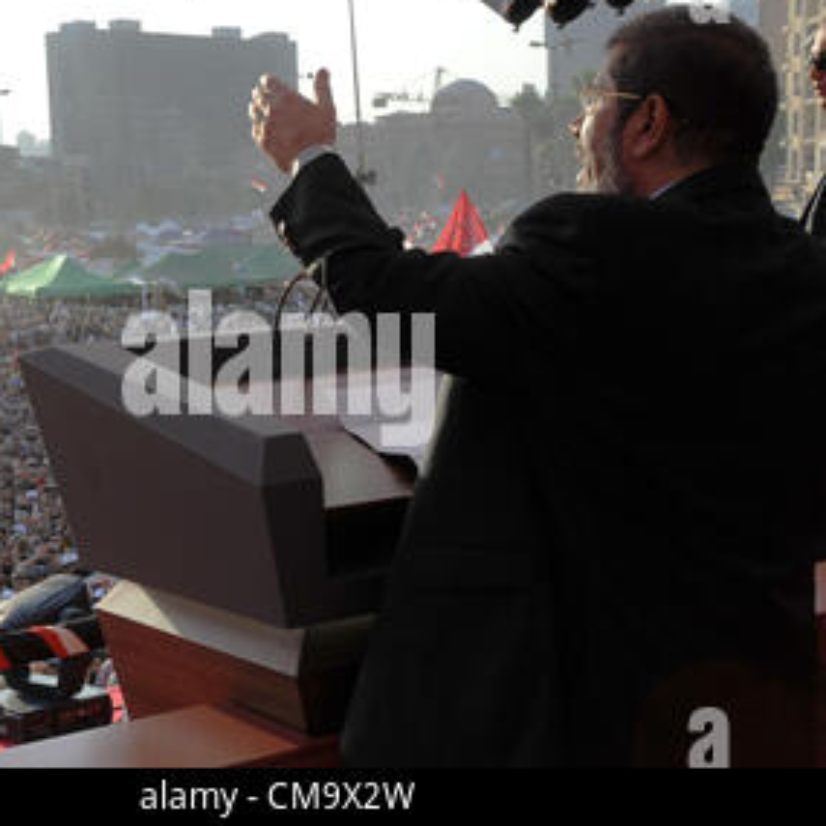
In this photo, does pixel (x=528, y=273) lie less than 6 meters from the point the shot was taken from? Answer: Yes
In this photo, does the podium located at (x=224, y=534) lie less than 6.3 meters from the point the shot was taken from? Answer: Yes
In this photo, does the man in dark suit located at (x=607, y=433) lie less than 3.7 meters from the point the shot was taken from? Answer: Yes
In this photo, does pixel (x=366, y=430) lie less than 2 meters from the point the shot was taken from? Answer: No
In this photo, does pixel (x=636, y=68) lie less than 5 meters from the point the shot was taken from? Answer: Yes
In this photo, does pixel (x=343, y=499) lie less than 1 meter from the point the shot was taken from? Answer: No
